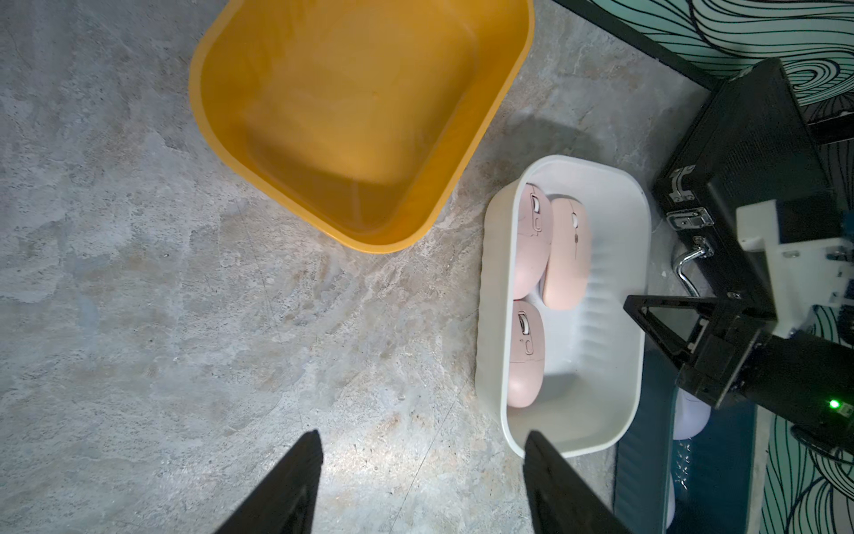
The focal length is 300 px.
- Please determine the vector pointing from the gripper's fingertips to the off-white mouse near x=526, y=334, with components in millimetres along the camera axes (x right, y down, z forward).
= (105, 8, 204)
